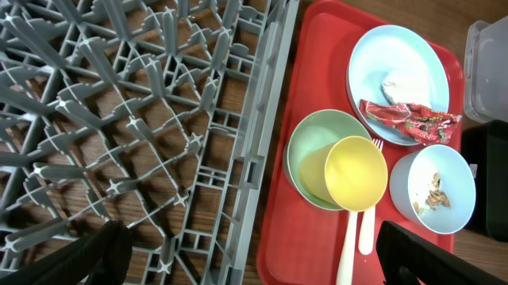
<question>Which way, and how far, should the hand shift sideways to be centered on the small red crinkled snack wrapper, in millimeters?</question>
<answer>right: 246 millimetres</answer>
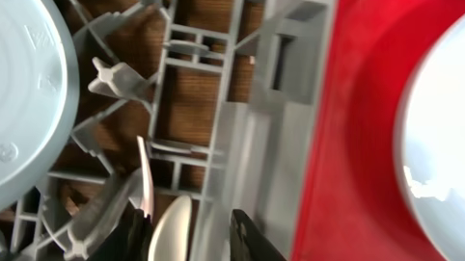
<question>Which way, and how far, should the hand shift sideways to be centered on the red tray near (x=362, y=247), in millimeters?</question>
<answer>right: 109 millimetres</answer>
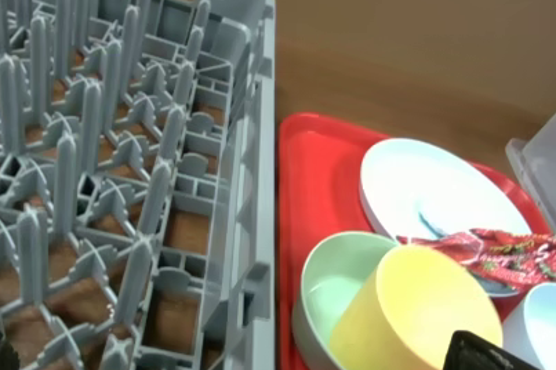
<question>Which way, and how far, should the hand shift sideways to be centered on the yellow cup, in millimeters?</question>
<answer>right: 106 millimetres</answer>
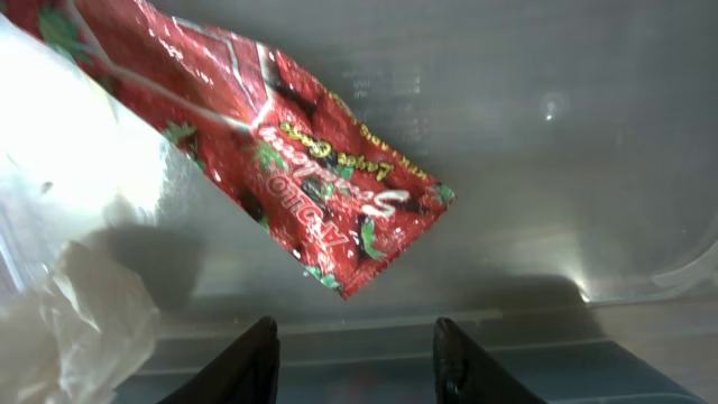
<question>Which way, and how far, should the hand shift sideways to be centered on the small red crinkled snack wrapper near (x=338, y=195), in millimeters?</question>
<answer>left: 6 millimetres</answer>
